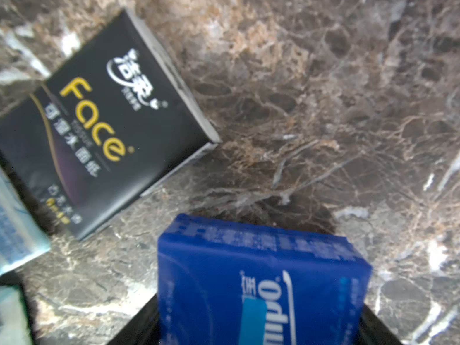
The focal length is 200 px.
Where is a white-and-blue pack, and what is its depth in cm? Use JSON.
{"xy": [255, 284], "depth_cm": 6.4}
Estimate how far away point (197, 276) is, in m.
0.06
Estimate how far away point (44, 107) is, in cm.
6.7
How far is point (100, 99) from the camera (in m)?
0.07
